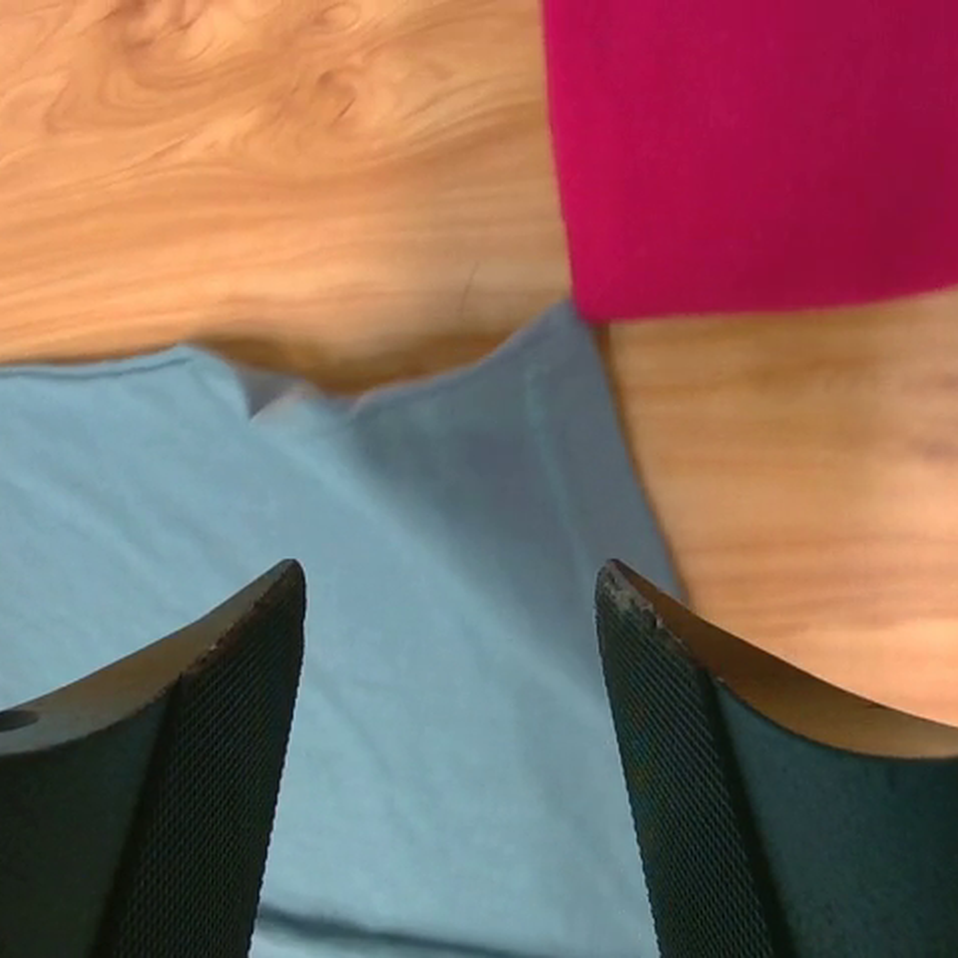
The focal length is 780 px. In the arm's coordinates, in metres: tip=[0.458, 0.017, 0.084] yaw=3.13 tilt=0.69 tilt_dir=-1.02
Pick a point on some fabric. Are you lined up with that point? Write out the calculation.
Fabric: at (765, 154)
Spot straight below the gripper: (548, 489)
Gap right in the picture ≈ 0.046 m
Gap up in the picture ≈ 0.079 m
Picture right, in the arm's axes = (cos(yaw), sin(yaw)) = (cos(3.13), sin(3.13)) = (-1.000, 0.012)
Picture up, in the arm's axes = (-sin(yaw), cos(yaw)) = (-0.012, -1.000)
Move = gap right × picture right + gap up × picture up = 0.046 × (-1.000, 0.012) + 0.079 × (-0.012, -1.000) = (-0.047, -0.078) m
Goal = tip + move = (0.458, 0.017) + (-0.047, -0.078) = (0.411, -0.061) m
Distance to move = √((-0.047)² + (-0.078)²) = 0.091 m
Lined up (within 0.02 m)? 0.091 ≥ 0.02, so no
